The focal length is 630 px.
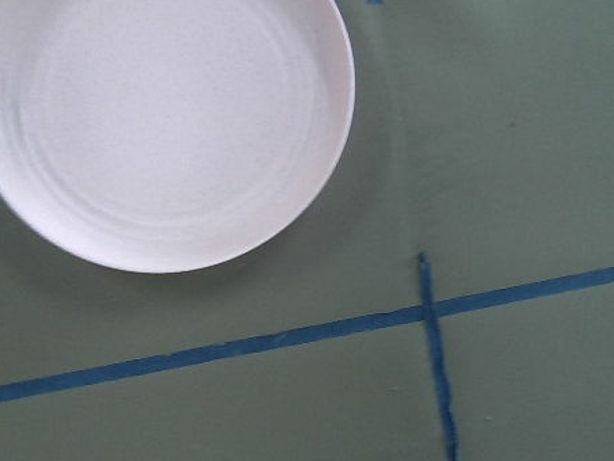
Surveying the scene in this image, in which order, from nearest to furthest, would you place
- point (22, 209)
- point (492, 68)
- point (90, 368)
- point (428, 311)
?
point (22, 209)
point (90, 368)
point (428, 311)
point (492, 68)

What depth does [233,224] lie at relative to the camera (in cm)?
38.3

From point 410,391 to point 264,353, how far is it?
0.315ft

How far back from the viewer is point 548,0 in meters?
0.45

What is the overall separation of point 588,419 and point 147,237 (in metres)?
0.31

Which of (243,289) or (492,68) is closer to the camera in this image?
(243,289)

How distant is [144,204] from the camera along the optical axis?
15.30 inches

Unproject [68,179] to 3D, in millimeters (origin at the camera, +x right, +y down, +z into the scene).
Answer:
(-145, -31, 382)

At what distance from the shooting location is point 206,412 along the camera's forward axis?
385 mm

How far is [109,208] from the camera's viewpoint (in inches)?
15.13

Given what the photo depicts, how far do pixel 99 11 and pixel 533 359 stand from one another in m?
0.35

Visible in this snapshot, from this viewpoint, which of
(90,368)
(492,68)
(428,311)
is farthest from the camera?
(492,68)

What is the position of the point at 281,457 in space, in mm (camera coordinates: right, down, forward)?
(-16, 142, 386)

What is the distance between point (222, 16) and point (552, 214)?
25.1cm

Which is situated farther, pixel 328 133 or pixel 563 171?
pixel 563 171

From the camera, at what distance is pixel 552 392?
16.10 inches

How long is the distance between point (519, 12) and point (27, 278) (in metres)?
0.37

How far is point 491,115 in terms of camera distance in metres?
0.43

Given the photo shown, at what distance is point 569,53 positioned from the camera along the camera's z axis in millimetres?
442

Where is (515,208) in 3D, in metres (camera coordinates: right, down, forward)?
(0.138, -0.015, 0.424)

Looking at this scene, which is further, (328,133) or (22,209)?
(328,133)

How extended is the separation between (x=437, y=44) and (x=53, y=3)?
24.6 centimetres

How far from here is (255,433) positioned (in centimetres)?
38.7
